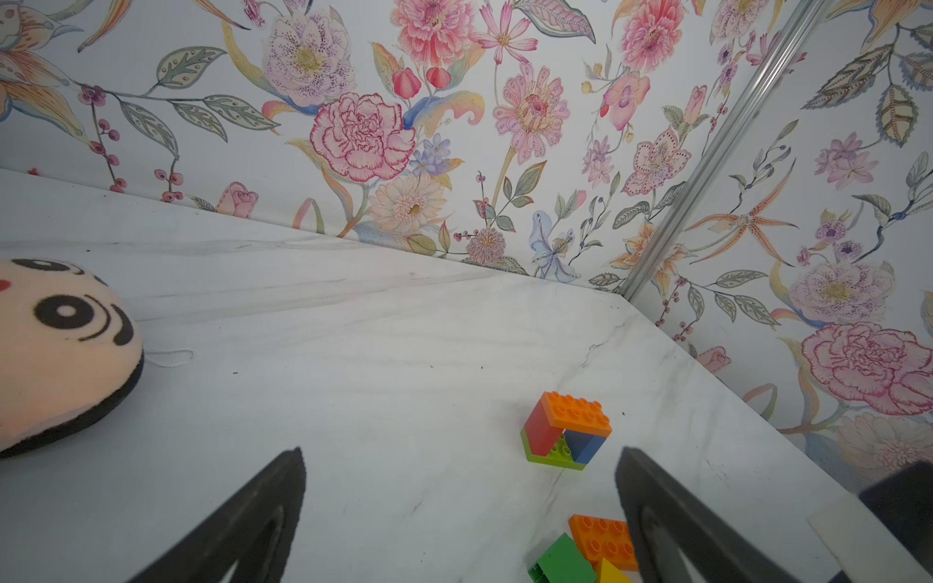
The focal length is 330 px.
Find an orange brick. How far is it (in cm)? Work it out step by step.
Position in the image: (571, 414)
Opposite edges: (544, 407), (608, 422)
Apparent size = √((608 - 544)² + (422 - 407)²) = 66 px
Real size ≈ 6.3 cm
Depth = focal length × real size / apparent size = 330 × 6.3 / 66 = 31.5 cm
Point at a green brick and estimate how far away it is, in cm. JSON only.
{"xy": [559, 458], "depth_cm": 31.8}
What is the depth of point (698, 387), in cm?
58.1
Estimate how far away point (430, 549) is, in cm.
22.5
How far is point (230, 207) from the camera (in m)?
0.514
